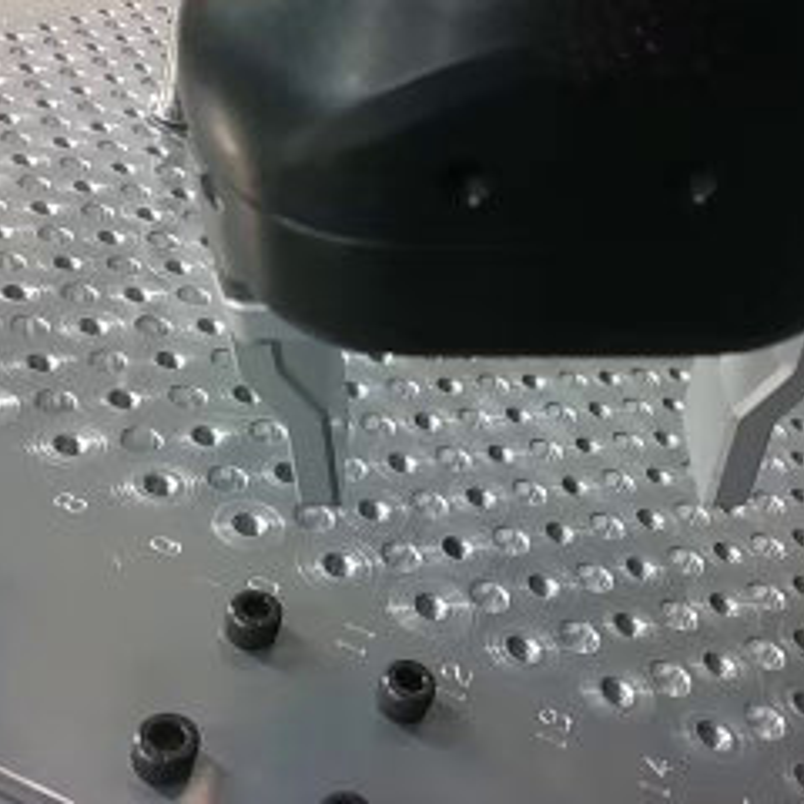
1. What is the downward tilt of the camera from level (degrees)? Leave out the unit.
33
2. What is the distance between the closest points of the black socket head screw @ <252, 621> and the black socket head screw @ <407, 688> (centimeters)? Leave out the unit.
2
